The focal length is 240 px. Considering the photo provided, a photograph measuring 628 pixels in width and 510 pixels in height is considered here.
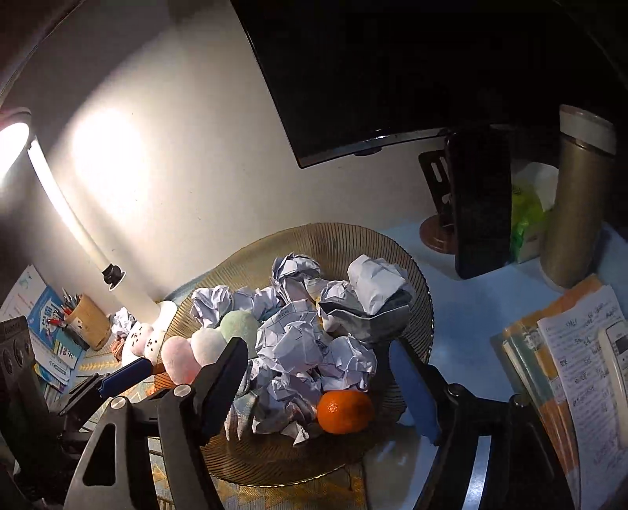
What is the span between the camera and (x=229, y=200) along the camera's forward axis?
1.031ft

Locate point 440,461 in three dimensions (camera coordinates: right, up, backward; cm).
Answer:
(3.2, -4.8, -4.3)

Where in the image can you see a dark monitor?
(373, 70)

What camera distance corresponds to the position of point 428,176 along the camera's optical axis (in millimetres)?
259

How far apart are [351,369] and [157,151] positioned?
1.172 feet

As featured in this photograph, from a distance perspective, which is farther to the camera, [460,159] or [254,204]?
[254,204]

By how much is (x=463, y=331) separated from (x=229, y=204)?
13.12 inches

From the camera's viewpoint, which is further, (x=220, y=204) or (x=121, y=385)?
(x=220, y=204)

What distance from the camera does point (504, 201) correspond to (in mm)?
190

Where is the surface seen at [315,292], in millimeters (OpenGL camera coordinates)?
(-1, -14, -252)

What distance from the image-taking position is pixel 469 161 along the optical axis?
0.570ft

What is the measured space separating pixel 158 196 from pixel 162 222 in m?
0.045

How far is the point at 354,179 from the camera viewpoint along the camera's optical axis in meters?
0.306

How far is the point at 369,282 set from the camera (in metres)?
0.168

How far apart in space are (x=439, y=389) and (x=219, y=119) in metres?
0.335

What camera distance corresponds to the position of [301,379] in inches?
6.45

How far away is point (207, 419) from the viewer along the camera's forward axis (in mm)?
64

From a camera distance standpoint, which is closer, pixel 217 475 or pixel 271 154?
pixel 217 475
